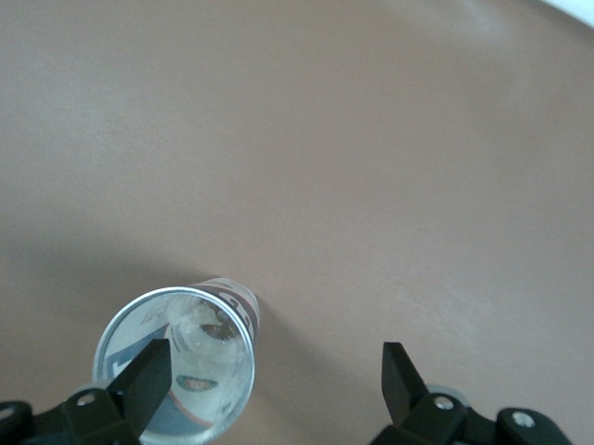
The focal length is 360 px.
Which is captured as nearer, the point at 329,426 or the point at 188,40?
the point at 329,426

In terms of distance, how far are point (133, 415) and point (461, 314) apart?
1.198 feet

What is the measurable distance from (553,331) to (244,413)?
0.35 m

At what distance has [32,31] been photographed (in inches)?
15.44

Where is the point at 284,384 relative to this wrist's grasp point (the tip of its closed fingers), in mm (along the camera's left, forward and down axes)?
(6, 207, 101)

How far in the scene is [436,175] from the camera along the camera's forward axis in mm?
412

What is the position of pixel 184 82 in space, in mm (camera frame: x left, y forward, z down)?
(129, 400, -161)

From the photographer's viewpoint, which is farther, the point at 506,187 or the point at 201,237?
the point at 506,187

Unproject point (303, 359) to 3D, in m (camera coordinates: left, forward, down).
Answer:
(-0.003, 0.376, 0.139)

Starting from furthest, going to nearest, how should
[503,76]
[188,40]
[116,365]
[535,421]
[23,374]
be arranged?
[503,76], [188,40], [23,374], [116,365], [535,421]

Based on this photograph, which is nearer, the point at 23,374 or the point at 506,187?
the point at 23,374

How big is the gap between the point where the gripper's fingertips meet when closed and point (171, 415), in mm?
75

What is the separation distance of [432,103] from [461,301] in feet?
0.76

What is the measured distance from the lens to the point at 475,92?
427 mm

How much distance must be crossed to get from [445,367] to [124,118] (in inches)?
17.38

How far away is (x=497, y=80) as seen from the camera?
0.43 m

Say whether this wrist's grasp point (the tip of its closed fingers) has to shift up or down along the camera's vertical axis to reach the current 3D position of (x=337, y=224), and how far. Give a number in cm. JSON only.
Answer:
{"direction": "up", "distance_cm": 6.4}

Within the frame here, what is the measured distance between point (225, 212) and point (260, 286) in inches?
3.42

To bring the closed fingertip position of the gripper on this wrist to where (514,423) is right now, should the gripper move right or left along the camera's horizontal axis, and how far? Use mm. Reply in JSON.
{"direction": "right", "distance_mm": 67}

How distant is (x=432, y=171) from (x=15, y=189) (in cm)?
45.2

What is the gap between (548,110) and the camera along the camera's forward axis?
17.03 inches

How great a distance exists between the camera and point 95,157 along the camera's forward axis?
38.2 cm

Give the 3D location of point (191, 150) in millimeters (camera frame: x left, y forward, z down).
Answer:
(118, 391, -83)

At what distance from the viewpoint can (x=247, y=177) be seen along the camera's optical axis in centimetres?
39.3

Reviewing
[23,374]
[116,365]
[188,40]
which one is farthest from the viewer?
[188,40]

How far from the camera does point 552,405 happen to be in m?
0.39

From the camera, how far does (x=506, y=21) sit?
1.447ft
